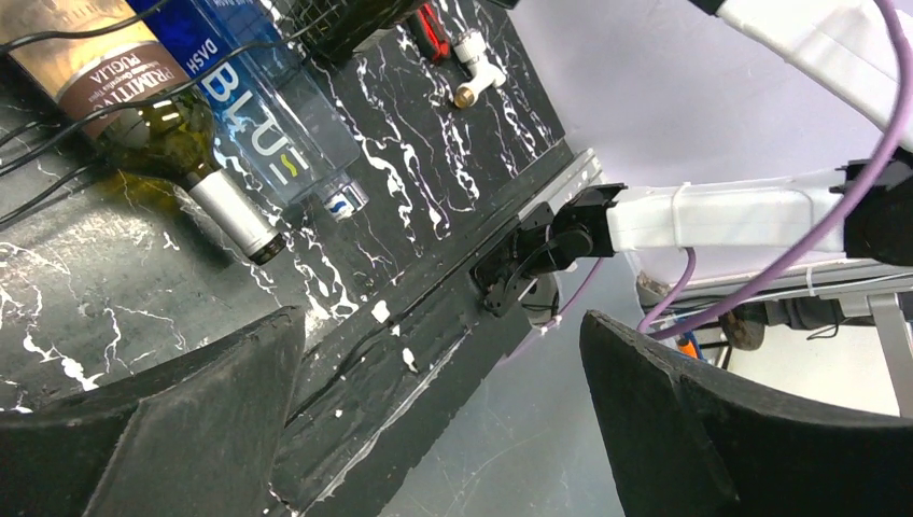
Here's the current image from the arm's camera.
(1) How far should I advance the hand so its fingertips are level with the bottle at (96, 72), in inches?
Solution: 6.6
